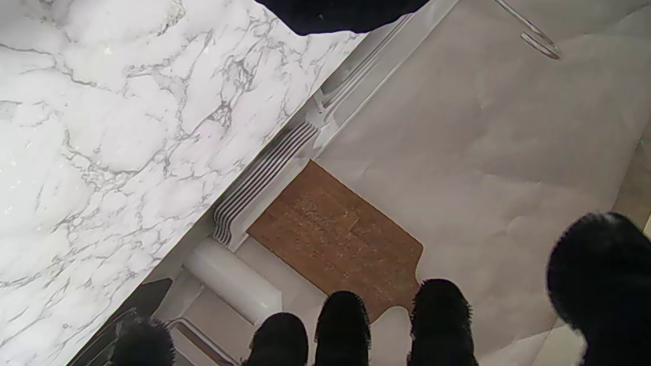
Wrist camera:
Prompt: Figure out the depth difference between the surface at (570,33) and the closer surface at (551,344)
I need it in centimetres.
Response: 23.1

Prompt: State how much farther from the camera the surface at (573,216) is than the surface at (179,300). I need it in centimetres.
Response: 9.8

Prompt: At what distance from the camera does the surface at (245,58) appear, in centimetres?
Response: 39.6

